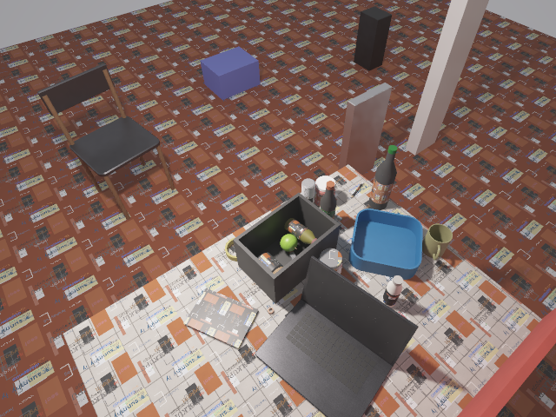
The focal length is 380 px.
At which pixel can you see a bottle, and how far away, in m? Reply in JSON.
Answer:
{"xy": [393, 291], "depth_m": 1.173}

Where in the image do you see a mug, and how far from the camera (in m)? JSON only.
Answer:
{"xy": [433, 246], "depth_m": 1.321}

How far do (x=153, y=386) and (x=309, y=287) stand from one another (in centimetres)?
54.3

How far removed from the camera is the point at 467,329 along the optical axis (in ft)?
3.928

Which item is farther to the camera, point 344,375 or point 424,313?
point 424,313

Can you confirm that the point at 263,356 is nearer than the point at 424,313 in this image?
Yes

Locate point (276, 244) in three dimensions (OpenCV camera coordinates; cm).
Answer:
(-0.3, 13.7, 142.6)

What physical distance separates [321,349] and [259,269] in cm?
31.1

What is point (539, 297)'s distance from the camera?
2.232 metres

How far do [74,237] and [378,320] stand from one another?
2.273 meters

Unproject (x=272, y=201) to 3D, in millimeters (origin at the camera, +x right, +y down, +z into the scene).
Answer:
(-37, -51, 2779)

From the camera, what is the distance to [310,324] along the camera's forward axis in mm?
1216

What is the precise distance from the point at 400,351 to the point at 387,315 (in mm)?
128

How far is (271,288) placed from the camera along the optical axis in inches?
47.97

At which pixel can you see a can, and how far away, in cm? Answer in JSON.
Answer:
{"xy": [308, 189], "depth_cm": 143.4}

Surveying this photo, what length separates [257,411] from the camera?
1.074 meters

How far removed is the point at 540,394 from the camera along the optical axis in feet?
6.217

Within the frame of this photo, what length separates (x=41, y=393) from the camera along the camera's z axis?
2001 millimetres

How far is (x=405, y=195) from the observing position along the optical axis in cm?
277.5
